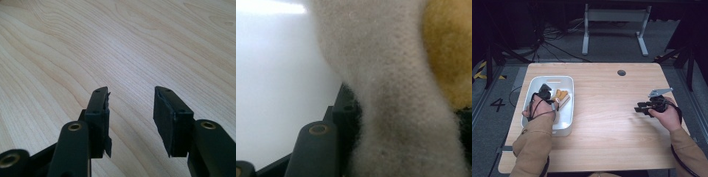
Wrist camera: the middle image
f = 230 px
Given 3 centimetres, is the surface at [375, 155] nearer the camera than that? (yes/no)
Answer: No
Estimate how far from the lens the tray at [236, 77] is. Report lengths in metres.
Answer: 0.124
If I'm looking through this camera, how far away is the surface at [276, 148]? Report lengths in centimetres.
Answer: 12.5
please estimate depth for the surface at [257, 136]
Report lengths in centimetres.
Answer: 12.4
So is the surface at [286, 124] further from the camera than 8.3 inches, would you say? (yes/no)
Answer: No
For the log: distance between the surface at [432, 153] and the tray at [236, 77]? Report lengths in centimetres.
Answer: 10.4
